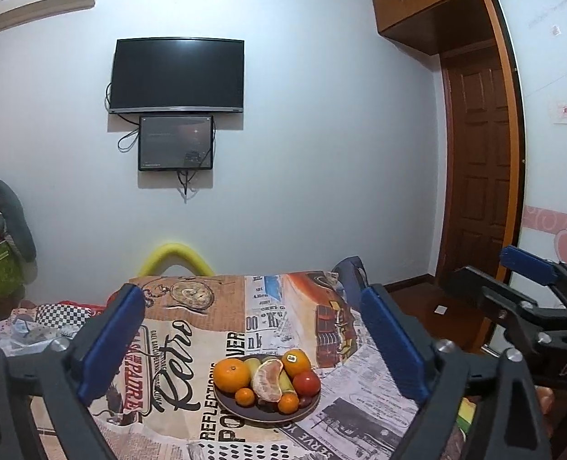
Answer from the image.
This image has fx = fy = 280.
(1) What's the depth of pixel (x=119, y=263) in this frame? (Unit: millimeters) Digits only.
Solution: 1379
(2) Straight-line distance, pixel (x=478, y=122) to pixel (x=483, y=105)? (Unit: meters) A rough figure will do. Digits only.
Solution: 0.15
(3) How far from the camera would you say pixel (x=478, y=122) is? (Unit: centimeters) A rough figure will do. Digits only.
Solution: 166
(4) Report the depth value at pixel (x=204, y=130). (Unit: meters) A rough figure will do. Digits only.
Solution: 1.34
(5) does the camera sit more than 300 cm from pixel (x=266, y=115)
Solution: Nope.
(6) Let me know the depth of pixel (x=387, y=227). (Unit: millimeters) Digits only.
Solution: 2017
